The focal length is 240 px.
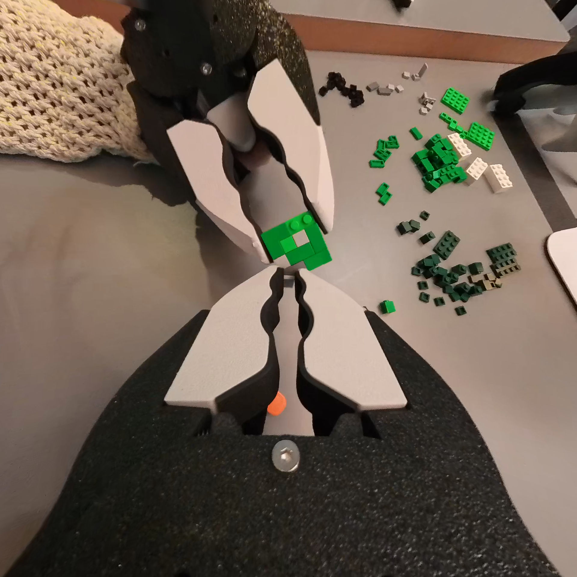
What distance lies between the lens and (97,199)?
0.20 metres

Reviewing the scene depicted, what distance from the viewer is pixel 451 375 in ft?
0.70

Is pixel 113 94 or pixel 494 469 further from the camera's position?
pixel 113 94

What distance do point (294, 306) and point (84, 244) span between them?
6.76 inches

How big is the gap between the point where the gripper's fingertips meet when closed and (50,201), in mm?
205

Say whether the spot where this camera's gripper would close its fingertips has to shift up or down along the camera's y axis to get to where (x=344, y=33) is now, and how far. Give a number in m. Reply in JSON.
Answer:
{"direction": "up", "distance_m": 0.299}

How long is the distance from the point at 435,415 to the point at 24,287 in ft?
0.83

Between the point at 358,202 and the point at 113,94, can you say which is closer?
the point at 113,94

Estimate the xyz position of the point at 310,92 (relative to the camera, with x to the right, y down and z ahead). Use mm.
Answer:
(11, -103, 127)

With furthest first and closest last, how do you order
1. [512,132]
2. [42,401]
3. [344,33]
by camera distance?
[512,132] → [344,33] → [42,401]

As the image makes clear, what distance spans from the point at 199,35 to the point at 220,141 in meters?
0.05

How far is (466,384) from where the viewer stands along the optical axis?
8.38 inches

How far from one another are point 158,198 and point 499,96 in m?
0.44

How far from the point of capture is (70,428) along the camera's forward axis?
15.5 cm

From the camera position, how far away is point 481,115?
0.33 metres

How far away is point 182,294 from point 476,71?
1.662 feet

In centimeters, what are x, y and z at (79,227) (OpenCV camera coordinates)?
(-16.5, -4.8, 19.1)

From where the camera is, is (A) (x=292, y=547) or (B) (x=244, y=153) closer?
(A) (x=292, y=547)

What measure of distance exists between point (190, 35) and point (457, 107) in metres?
0.35

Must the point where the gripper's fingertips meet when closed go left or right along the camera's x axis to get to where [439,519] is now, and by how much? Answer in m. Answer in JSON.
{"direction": "right", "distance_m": 0.026}

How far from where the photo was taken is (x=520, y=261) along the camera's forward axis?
0.869ft

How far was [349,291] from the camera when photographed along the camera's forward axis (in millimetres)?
218

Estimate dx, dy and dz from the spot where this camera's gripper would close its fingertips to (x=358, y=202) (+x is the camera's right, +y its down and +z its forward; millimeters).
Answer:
(72, -79, 105)

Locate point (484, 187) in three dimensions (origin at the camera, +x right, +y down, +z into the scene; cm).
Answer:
(23.3, -12.0, 28.7)

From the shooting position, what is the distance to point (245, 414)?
0.07 m

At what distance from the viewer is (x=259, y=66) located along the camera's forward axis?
12.8 cm

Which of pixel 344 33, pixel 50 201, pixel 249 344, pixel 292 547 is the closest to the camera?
pixel 292 547
